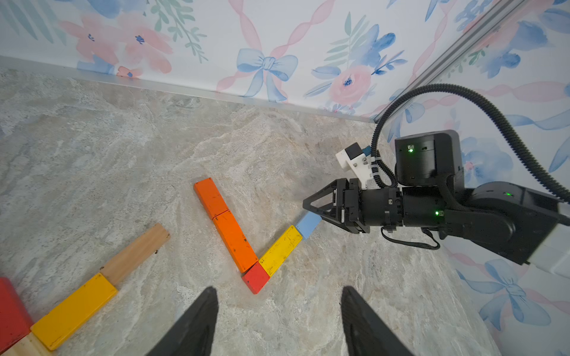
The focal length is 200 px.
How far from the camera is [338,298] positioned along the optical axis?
357 millimetres

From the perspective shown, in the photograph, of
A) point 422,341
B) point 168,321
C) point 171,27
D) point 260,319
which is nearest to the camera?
point 168,321

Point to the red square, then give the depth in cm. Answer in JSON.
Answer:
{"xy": [255, 277], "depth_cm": 29.6}

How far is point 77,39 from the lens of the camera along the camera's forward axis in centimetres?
31.2

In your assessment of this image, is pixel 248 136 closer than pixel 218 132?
No

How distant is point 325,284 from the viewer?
14.04 inches

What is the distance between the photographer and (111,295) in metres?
0.22

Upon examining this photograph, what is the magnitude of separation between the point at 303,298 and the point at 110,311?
0.26 meters

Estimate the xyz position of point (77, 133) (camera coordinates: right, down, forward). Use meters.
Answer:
(-0.294, -0.065, 0.287)

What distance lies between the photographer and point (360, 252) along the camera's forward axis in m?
0.43

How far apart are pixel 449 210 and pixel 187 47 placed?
0.48 metres

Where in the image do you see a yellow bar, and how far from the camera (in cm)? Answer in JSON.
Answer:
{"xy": [73, 309], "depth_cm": 20.3}

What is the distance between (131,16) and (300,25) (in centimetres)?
28.9

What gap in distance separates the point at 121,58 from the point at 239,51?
0.682 ft

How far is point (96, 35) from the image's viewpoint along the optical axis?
1.035 ft

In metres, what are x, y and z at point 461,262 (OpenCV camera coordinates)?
(0.531, 0.222, 0.584)

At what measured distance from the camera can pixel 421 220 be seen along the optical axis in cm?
27.6

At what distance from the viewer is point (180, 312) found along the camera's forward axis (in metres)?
0.25

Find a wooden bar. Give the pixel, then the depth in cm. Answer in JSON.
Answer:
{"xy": [135, 252], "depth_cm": 24.6}

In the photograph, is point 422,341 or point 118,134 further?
point 422,341
